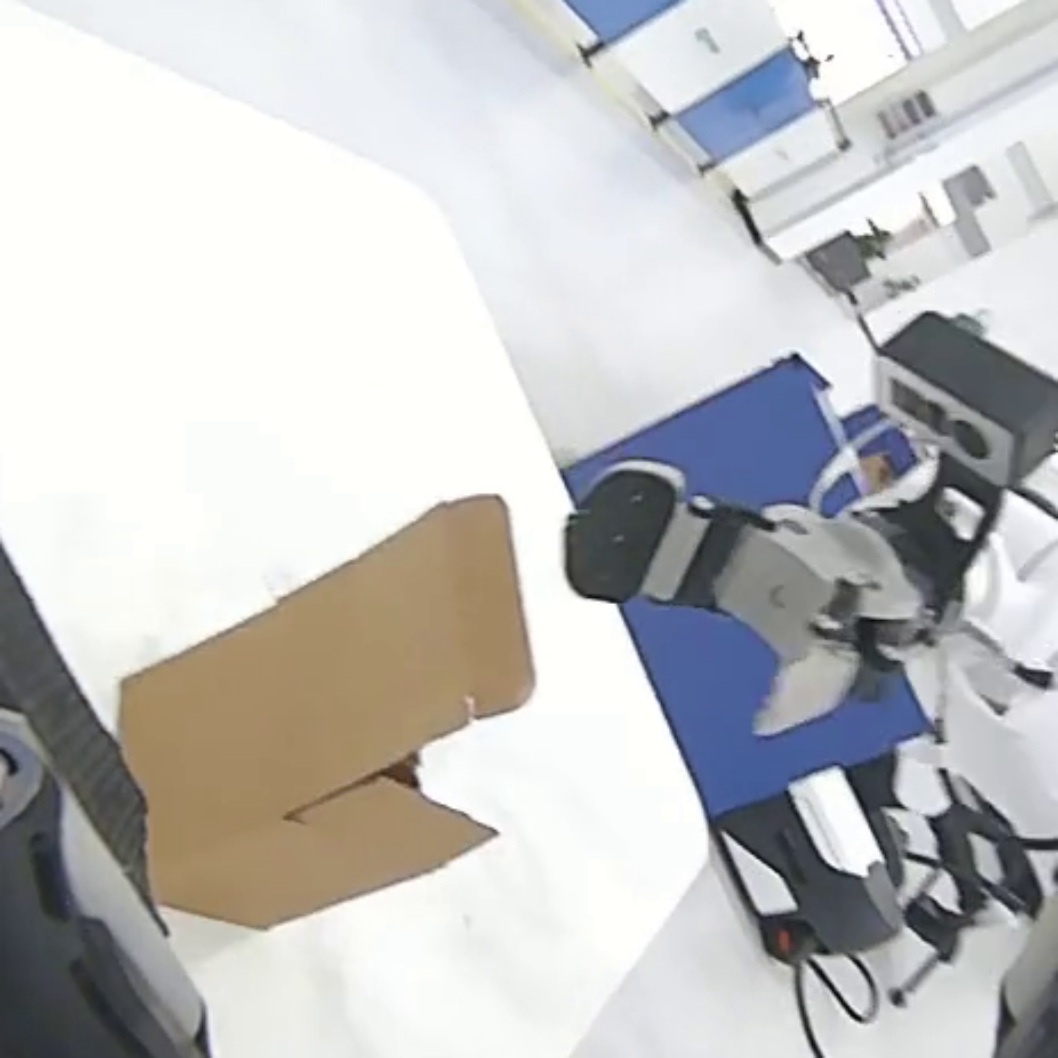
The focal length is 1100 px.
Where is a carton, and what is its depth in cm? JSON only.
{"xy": [327, 709], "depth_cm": 35.4}
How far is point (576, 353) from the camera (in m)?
3.66
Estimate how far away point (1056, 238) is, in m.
7.18
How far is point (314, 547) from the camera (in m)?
0.56
